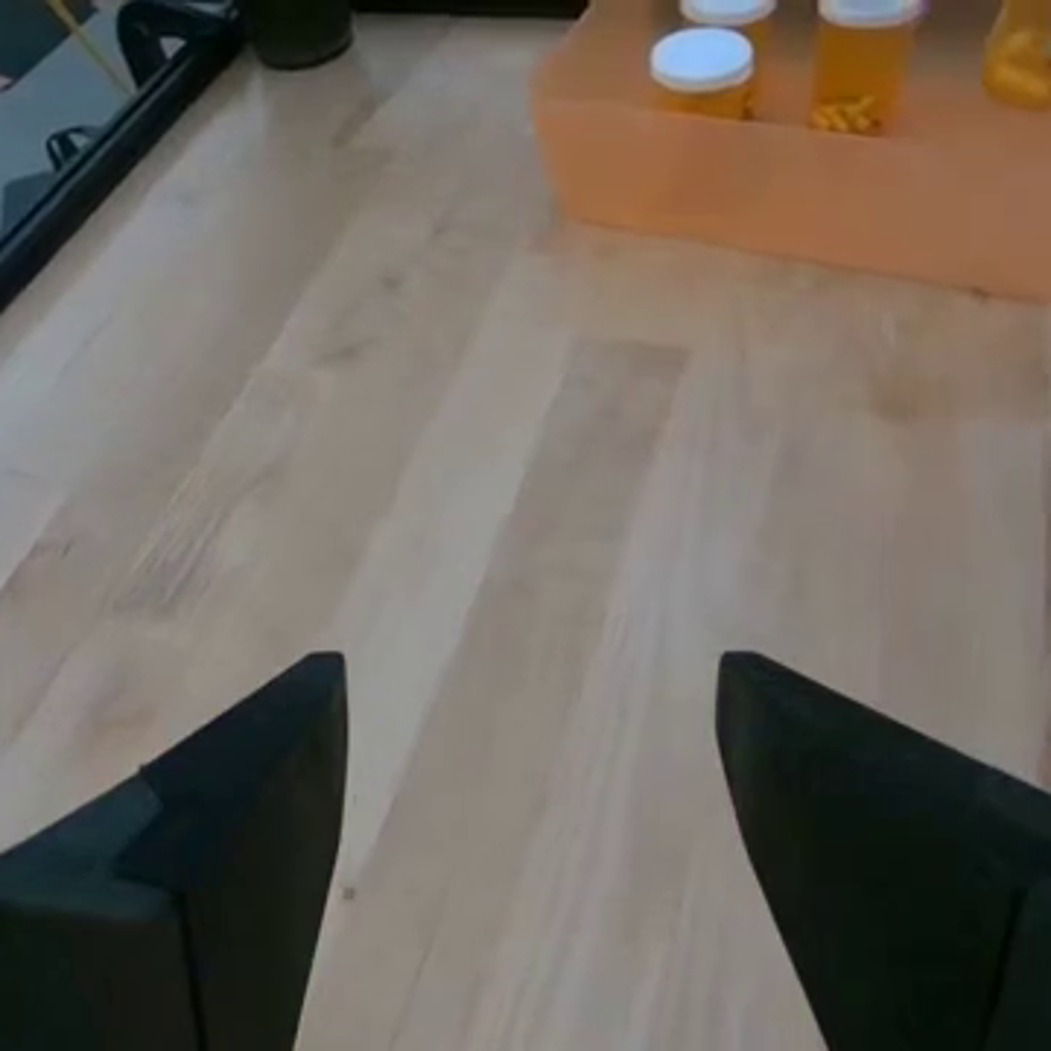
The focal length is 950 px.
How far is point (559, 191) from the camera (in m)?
0.457
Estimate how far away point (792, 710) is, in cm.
8.8
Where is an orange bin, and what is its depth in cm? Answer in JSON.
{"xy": [985, 199], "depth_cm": 36.7}
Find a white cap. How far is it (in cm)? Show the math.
Location: (699, 56)
Edge pixels: (652, 61), (754, 61)
Size in pixels = 754 − 652 = 102 px
Real size ≈ 4.4 cm
Distance from the camera = focal length × real size / size in pixels = 950 × 4.4 / 102 = 41.0 cm
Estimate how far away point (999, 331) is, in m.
0.389
